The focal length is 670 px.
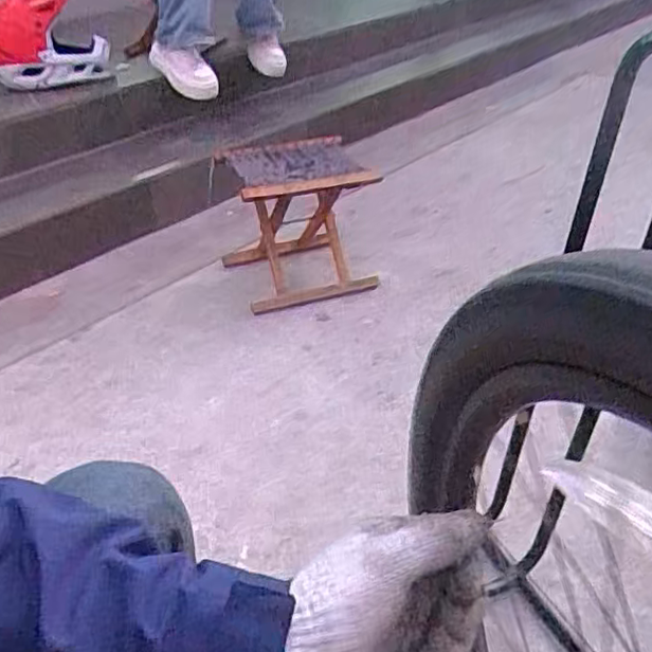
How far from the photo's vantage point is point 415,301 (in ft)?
4.682

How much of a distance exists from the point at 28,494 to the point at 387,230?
52.92 inches

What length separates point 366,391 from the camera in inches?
49.23

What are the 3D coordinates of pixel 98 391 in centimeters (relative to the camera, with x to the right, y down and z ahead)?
(-43.1, 12.3, 126.9)

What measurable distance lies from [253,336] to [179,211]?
0.513 meters

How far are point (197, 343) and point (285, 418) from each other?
284 millimetres

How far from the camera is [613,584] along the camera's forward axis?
92.4 centimetres

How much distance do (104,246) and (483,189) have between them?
0.971m

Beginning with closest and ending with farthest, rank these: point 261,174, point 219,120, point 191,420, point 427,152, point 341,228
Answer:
point 191,420, point 261,174, point 341,228, point 427,152, point 219,120

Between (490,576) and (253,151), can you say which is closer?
(490,576)

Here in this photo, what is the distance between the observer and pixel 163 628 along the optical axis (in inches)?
13.75

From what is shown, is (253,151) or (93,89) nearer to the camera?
(253,151)

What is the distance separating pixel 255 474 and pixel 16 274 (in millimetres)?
891

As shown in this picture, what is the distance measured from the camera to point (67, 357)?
4.416 ft

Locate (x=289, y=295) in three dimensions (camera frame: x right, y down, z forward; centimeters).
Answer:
(-8.0, -6.6, 146.2)

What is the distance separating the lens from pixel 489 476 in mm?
877

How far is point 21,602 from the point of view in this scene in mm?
350

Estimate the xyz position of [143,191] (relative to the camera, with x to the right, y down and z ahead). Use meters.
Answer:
(-0.456, -0.337, 1.673)

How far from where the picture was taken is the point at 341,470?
110.9 centimetres

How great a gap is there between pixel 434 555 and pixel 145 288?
1319mm

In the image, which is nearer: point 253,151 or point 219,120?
point 253,151

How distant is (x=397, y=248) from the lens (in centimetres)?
160.9

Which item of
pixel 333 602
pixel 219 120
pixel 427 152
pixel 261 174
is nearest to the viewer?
pixel 333 602
